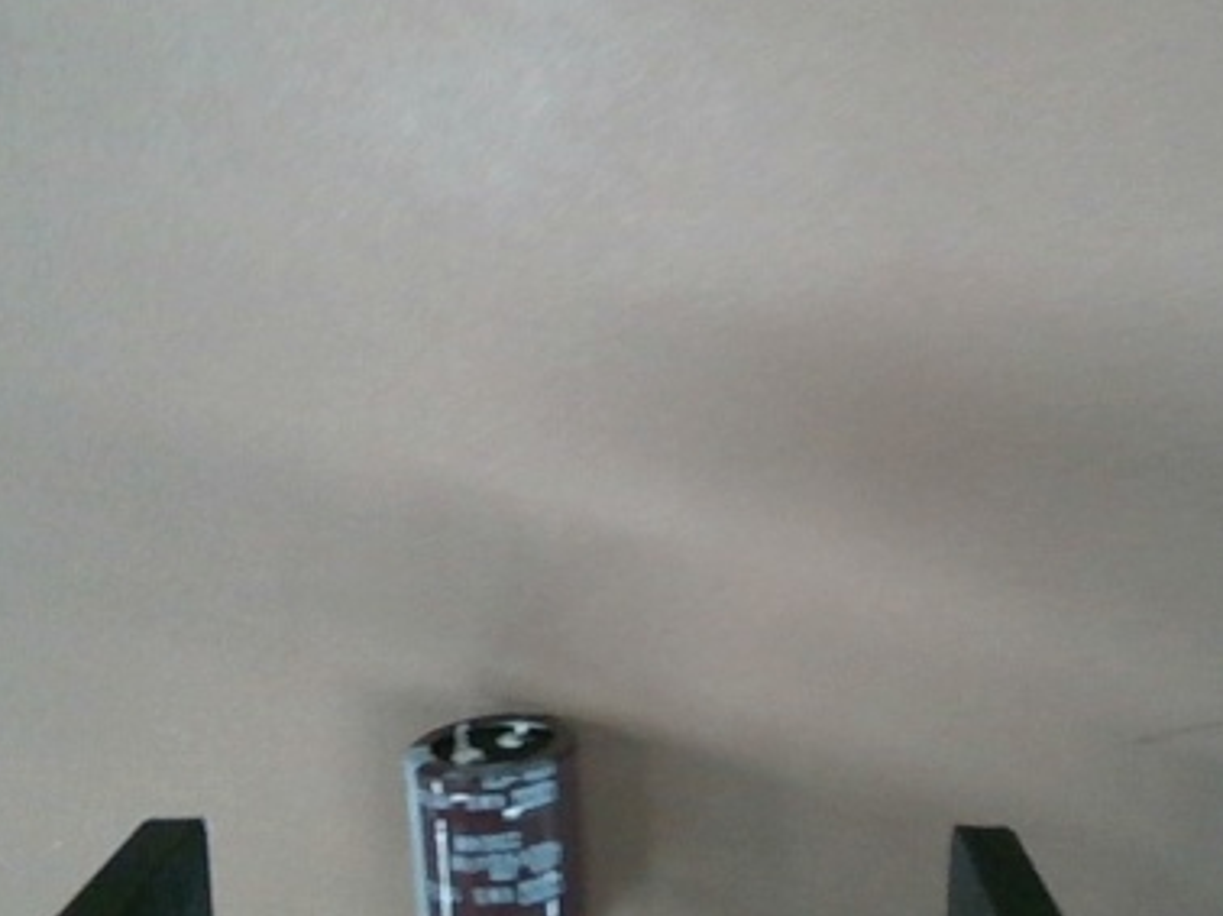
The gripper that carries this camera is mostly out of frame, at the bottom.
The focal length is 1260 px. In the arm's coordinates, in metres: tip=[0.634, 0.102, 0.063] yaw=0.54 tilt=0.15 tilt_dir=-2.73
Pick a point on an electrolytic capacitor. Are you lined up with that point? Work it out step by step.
Electrolytic capacitor: pixel (493, 778)
Spot straight below the gripper: (654, 733)
Gap right in the image ≈ -0.023 m
Gap up in the image ≈ 0.000 m
Image right, in the arm's axes = (cos(yaw), sin(yaw)) = (cos(0.54), sin(0.54)) = (0.858, 0.514)
Image up, in the arm's axes = (-sin(yaw), cos(yaw)) = (-0.514, 0.858)
Move = gap right * image right + gap up * image up = -0.023 * (0.858, 0.514) + 0.000 * (-0.514, 0.858) = (-0.020, -0.012) m
Target = tip + move = (0.634, 0.102) + (-0.020, -0.012) = (0.614, 0.090) m
Distance to move = sqrt((-0.020)^2 + (-0.012)^2) = 0.023 m
Lined up (within 0.02 m)? 0.023 >= 0.02, so no
